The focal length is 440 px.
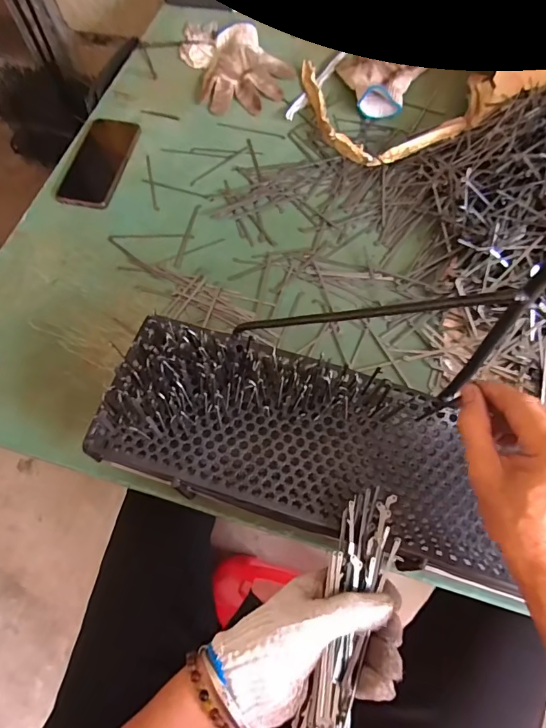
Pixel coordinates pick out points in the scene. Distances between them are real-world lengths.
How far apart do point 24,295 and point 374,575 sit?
0.514m

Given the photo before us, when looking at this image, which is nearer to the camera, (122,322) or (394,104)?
(122,322)

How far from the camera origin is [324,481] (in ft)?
1.241

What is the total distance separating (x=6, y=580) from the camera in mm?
1003

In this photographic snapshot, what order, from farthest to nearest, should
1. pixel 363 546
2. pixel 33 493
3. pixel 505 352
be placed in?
pixel 33 493, pixel 505 352, pixel 363 546

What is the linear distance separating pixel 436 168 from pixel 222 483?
1.707 ft

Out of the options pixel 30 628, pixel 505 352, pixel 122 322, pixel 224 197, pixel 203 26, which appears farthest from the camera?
pixel 30 628

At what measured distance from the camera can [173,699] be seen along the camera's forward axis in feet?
0.917

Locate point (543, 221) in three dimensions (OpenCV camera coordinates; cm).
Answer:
(32.1, -16.9, 52.2)

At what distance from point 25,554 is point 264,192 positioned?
975 millimetres

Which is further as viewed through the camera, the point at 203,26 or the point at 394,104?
the point at 203,26

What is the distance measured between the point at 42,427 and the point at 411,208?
53.7cm

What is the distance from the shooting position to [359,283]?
0.556 m

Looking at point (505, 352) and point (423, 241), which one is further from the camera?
point (423, 241)

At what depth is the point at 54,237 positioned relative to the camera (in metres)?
0.596

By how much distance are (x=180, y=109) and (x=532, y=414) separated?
0.680 metres

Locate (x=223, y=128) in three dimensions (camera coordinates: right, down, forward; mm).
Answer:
(-76, -365, 679)

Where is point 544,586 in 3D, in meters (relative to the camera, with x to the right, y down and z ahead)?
(0.162, 0.133, 0.261)

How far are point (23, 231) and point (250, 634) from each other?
0.575 meters

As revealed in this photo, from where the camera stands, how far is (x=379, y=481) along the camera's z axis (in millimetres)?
380

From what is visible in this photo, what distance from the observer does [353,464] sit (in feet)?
1.264

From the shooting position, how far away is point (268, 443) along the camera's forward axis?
390mm

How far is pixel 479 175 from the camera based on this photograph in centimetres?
58.0
